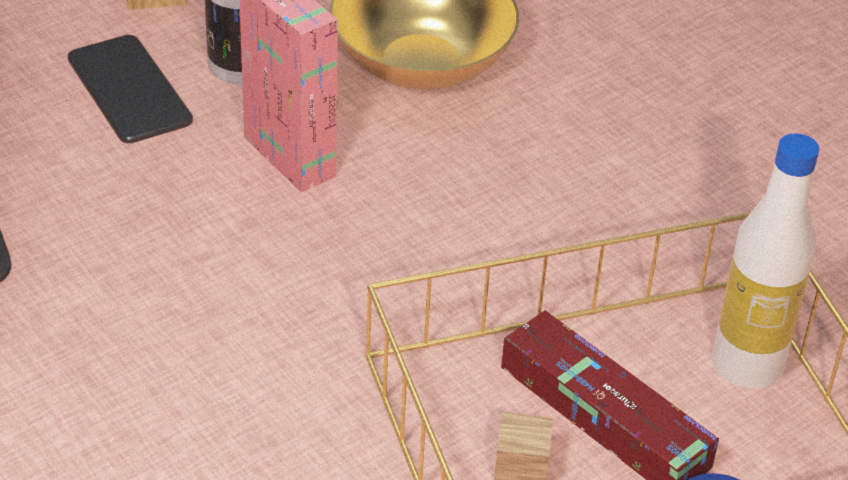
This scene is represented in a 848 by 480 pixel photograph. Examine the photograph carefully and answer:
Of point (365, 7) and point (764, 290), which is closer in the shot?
point (764, 290)

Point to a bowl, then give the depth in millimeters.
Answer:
(425, 38), 1802 millimeters

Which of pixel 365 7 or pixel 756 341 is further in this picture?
pixel 365 7

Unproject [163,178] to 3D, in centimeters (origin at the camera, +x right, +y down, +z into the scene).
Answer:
(-23.4, -5.5, 163.8)

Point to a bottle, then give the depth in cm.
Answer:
(769, 272), 139.4 cm

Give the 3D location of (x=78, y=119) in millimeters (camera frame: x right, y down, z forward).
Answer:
(-321, -112, 1694)

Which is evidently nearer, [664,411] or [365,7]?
[664,411]

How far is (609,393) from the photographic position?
142.0cm

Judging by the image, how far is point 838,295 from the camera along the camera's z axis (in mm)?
1564

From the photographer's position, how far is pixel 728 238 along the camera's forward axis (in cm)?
161.2

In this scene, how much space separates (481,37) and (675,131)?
8.51 inches

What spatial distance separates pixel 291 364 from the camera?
1.478m

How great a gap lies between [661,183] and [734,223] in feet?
0.260

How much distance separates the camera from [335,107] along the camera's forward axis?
159.3cm

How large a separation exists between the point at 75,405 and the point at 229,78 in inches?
16.71

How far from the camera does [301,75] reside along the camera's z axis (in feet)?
5.059

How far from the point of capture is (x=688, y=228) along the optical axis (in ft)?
4.910

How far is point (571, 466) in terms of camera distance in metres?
1.412

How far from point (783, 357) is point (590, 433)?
173 millimetres
